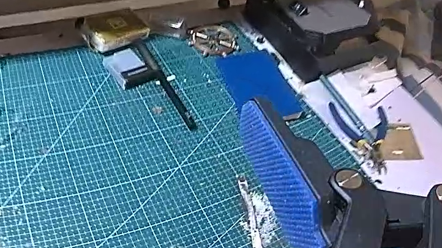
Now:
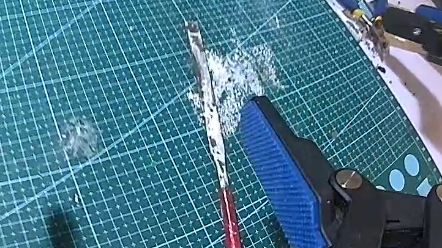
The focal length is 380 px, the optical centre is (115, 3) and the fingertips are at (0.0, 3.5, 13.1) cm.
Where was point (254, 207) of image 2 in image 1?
out of view
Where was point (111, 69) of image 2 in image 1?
[191, 212]
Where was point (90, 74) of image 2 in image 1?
[179, 217]
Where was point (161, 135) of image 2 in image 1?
out of view
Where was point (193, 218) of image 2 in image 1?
out of view
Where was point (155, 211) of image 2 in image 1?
out of view
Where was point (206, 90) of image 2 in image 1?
[251, 219]
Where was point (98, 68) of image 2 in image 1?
[183, 213]
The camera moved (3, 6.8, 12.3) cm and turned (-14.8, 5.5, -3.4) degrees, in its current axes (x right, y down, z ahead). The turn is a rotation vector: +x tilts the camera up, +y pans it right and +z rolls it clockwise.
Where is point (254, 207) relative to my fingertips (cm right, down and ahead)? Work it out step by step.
Match in image 1: out of view, so can't triangulate
Estimated depth ≈ 16.2 cm
Right of the camera ≈ 7.0 cm
Down from the camera ≈ 10.3 cm
From the fingertips = (right, down, depth) - fingertips = (7.0, 10.3, 16.2) - (0.0, 3.5, 13.1) = (7.0, 6.8, 3.1) cm
Between the fingers? no
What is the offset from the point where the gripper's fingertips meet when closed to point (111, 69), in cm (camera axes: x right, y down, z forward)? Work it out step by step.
Match in image 1: (191, 212)
Lens distortion: too large to triangulate
Estimated depth ≈ 20.9 cm
Right of the camera = (x - centre x) * depth / focal length = (111 - 115) * 20.9 / 380 = -0.2 cm
Down from the camera = (y - centre y) * depth / focal length = (69 - 3) * 20.9 / 380 = 3.6 cm
From the fingertips = (right, down, depth) - fingertips = (-0.2, 3.6, 20.9) - (0.0, 3.5, 13.1) = (-0.2, 0.1, 7.8) cm
Between the fingers? no
